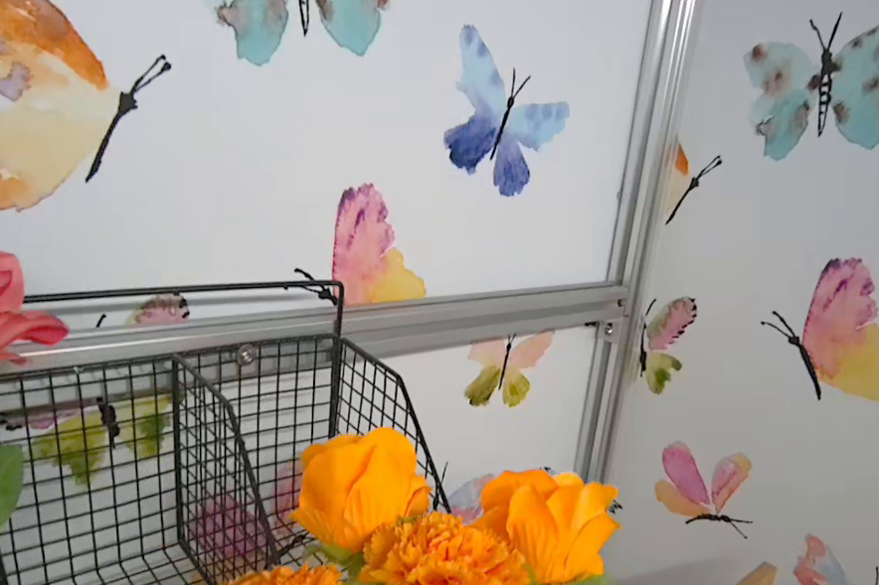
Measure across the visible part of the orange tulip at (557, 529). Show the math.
Actual size: about 6.7 cm
Edges: (478, 521), (610, 535)
Size in the image = sqrt((610 - 478)^2 + (535 - 521)^2) = 133 px
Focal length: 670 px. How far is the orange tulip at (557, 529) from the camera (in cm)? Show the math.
Distance = focal length * actual size / size in the image = 670 * 6.7 / 133 = 33.8 cm
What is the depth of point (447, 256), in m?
0.573
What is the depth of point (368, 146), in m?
0.490
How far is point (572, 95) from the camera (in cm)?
60.8
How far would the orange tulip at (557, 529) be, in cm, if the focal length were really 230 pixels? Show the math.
Distance = focal length * actual size / size in the image = 230 * 6.7 / 133 = 11.6 cm
